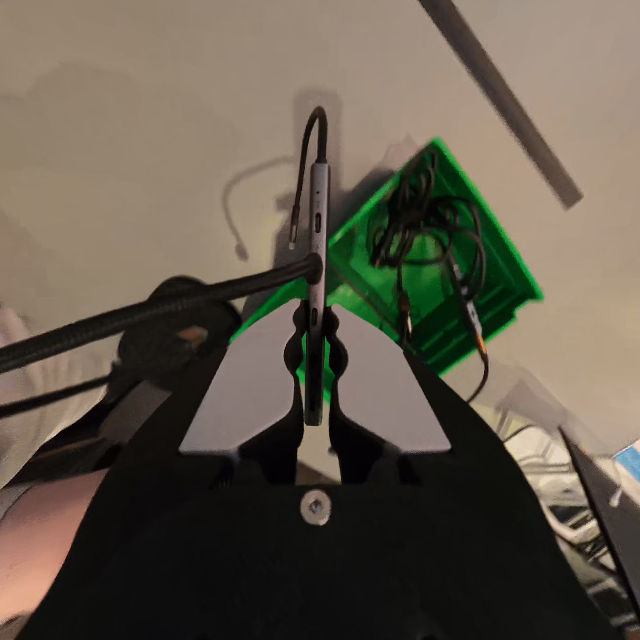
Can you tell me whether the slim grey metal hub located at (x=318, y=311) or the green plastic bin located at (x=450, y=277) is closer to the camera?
the slim grey metal hub
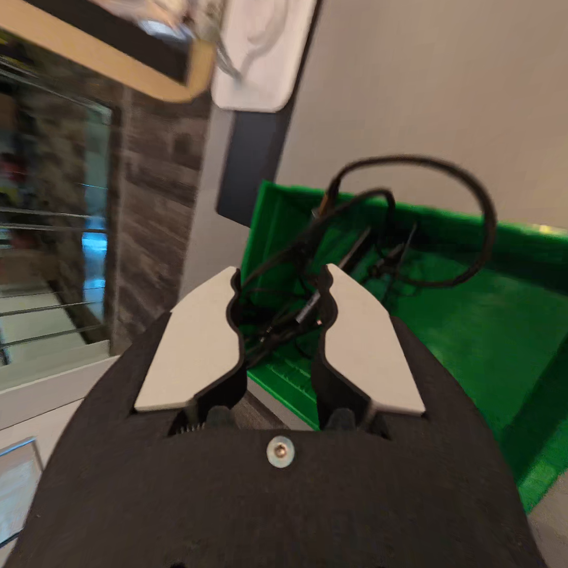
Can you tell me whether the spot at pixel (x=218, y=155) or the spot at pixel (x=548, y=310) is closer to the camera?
the spot at pixel (x=548, y=310)
